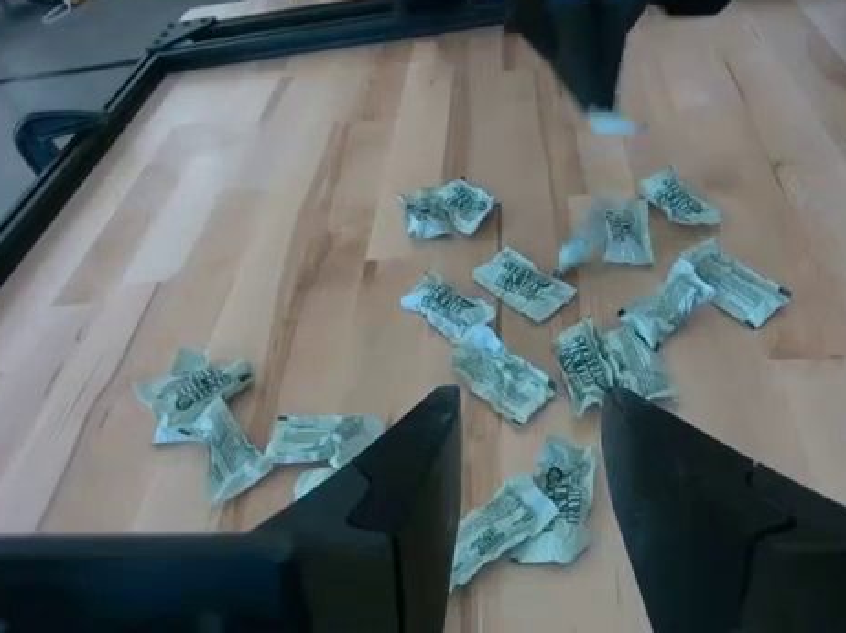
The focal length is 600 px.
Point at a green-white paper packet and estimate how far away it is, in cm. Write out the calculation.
Location: (513, 516)
Endpoints: (473, 512), (506, 551)
Size in pixels = √((506 − 473)² + (551 − 512)²) = 51 px
Physical size ≈ 2.1 cm
Depth = focal length × physical size / size in pixels = 600 × 2.1 / 51 = 24.7 cm
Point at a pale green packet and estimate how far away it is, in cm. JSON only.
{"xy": [178, 394], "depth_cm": 30.3}
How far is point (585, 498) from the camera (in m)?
0.248
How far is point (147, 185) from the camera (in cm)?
47.7
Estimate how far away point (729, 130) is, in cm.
41.4
